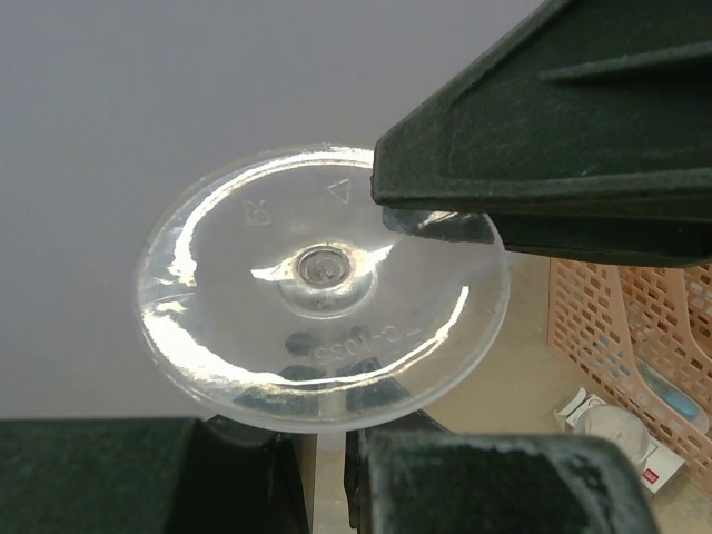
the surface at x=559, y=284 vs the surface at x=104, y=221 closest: The surface at x=104, y=221
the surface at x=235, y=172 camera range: 8.9 centimetres
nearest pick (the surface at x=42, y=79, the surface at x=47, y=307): The surface at x=42, y=79
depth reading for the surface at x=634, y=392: 49.8 centimetres
